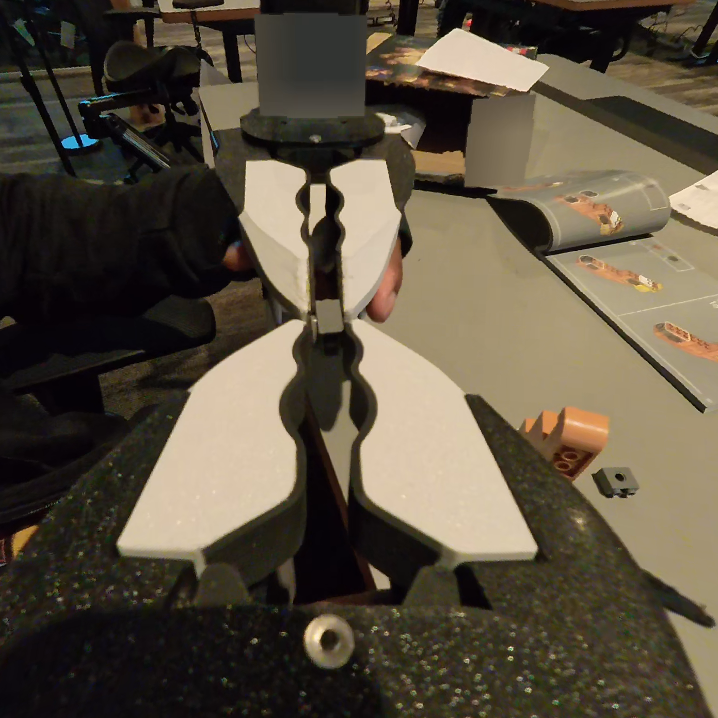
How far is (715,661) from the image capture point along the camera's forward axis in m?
0.203

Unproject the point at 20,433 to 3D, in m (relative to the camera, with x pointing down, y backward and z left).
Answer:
(0.045, -0.237, 0.206)

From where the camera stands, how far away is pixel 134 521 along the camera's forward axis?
6.4 centimetres

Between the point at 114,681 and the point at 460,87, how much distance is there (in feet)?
1.991

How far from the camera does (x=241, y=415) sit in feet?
0.286

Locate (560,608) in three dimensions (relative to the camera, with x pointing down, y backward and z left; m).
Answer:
(0.034, -0.060, -0.027)

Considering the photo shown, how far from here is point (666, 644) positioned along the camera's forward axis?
57 mm

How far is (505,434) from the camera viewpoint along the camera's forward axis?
88 millimetres

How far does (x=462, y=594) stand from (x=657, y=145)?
0.749m

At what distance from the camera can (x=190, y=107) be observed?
6.159ft

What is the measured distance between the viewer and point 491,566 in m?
0.064

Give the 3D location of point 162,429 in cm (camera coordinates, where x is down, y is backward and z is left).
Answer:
(1.4, -8.2, 4.0)

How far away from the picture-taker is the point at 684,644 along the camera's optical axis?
0.679 feet

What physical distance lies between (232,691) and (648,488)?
283 millimetres

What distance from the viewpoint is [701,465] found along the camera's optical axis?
0.890ft
